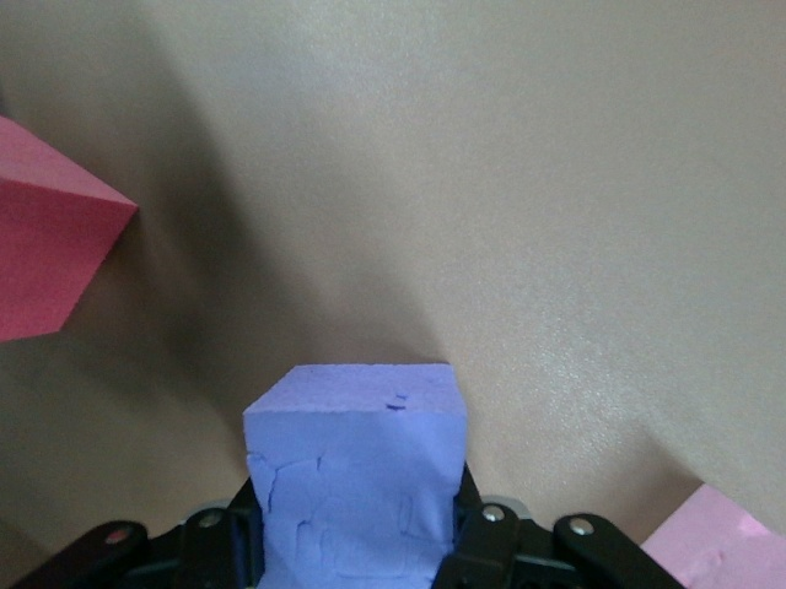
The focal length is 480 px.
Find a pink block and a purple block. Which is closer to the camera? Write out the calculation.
Pink block: pixel (64, 220), depth ≈ 14.9 cm
Purple block: pixel (356, 444), depth ≈ 12.0 cm
Comparison: 12.0 < 14.9
Closer to the camera: purple block
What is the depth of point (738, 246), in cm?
17.2
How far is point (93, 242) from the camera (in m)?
0.17
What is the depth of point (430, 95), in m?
0.17
